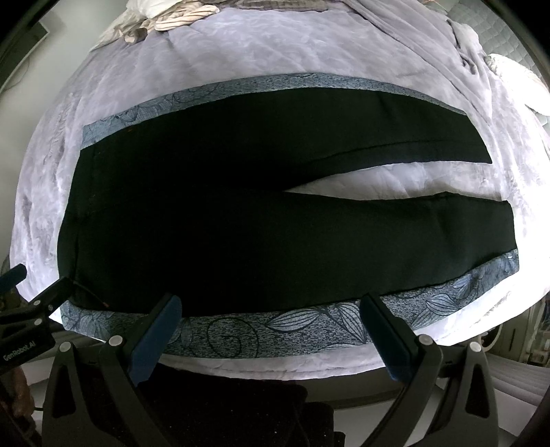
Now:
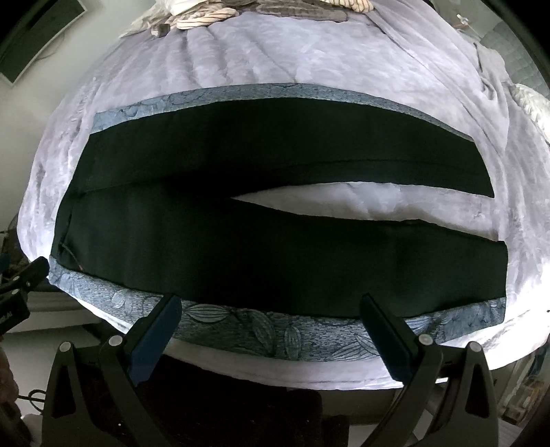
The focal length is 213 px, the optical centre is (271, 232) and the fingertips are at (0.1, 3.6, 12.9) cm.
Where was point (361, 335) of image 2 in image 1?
[430, 300]
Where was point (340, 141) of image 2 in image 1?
[368, 127]
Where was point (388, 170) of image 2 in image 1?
[412, 150]
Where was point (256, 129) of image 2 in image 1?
[286, 120]
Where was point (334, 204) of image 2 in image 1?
[379, 187]
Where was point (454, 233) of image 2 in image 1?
[472, 199]
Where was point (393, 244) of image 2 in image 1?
[436, 215]
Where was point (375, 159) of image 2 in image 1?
[401, 142]
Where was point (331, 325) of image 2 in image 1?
[409, 298]
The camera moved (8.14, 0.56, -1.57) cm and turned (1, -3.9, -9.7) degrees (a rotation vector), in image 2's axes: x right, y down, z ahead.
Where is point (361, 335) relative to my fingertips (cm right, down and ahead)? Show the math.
Match in image 1: (430, 300)
Lens distortion: too large to triangulate
Estimated depth ~ 17.9 cm
Right of the camera ~ 8.9 cm
Down from the camera ~ 10.1 cm
Offset = (right, down, depth) - fingertips = (8.9, 10.1, 17.9) - (0.1, 3.6, 12.9) = (8.8, 6.5, 5.0) cm
Would closing now pinch that exact spot? no
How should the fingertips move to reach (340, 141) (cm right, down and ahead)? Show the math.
Match in image 1: (368, 127)
Lens distortion: too large to triangulate
Estimated depth ~ 25.3 cm
Right of the camera ~ 9.1 cm
Down from the camera ~ -12.0 cm
Offset = (right, down, depth) - fingertips = (9.1, -12.0, 25.3) - (0.1, 3.6, 12.9) = (9.0, -15.6, 12.4) cm
Would closing now pinch that exact spot? no
